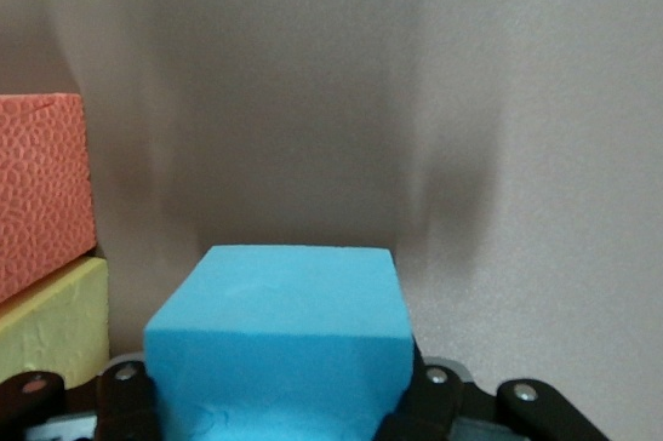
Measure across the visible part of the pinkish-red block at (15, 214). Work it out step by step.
True span ≈ 5.9 cm
Edges: (15, 96), (15, 292)
Span in pixels = 292 - 96 = 196 px
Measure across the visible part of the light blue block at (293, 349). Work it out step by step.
True span ≈ 6.2 cm
Edges: (146, 349), (412, 349)
Span in pixels = 412 - 146 = 266 px
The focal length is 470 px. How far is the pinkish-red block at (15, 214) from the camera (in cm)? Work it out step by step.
Depth = focal length × true span / span in pixels = 470 × 5.9 / 196 = 14.1 cm
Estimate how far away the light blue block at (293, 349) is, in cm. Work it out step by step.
Depth = focal length × true span / span in pixels = 470 × 6.2 / 266 = 11.0 cm
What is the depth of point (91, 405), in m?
0.109
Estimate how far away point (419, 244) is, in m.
0.165
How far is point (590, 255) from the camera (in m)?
0.157
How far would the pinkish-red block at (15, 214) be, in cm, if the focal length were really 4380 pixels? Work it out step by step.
Depth = focal length × true span / span in pixels = 4380 × 5.9 / 196 = 131.8 cm
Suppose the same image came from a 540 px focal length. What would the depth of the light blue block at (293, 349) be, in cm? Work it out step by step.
Depth = focal length × true span / span in pixels = 540 × 6.2 / 266 = 12.6 cm
